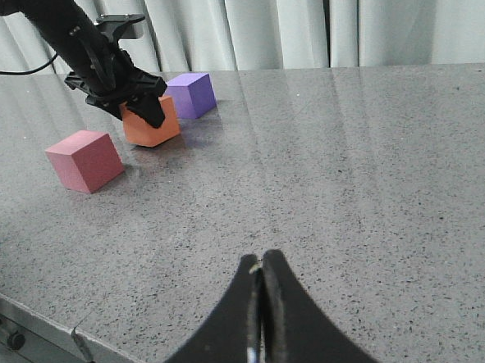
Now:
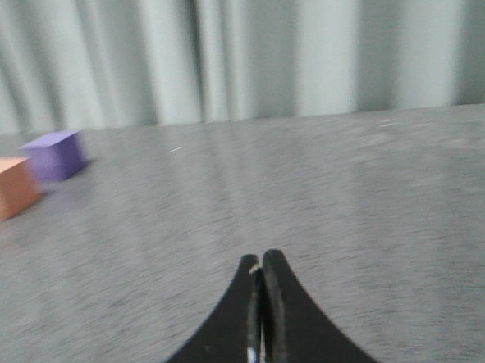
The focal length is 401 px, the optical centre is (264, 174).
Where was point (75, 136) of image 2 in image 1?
[207, 77]
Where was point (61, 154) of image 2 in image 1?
[195, 93]
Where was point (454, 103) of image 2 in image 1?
out of view
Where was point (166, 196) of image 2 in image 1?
[290, 141]
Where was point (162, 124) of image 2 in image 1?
[285, 68]
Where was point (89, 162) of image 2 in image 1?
[220, 102]
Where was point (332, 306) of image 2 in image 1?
[470, 273]
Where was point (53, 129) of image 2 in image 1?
[187, 70]
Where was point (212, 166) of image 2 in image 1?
[337, 114]
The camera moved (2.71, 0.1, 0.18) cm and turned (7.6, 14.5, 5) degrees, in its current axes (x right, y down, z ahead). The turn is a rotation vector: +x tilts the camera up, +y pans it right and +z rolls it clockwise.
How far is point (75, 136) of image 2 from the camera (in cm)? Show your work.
Match in image 1: (207, 77)
Lens distortion: small
Without the rotation = (207, 77) rotated by (-7.6, -14.5, -5) degrees = (93, 137)
Shift in x = 93 − 75 = 18 px
Pixels from centre = 93 − 264 = -171 px
Depth = (focal length × move right − pixels from centre × move ahead) / shift = (401 × 2.71 − (-171) × 0.18) / 18 = (1086.71 − (-30.78)) / 18 = 1117.49 / 18 = 62.1 cm
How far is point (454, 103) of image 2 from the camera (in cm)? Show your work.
Match in image 1: out of view, so can't triangulate
Depth ≈ 64.3 cm
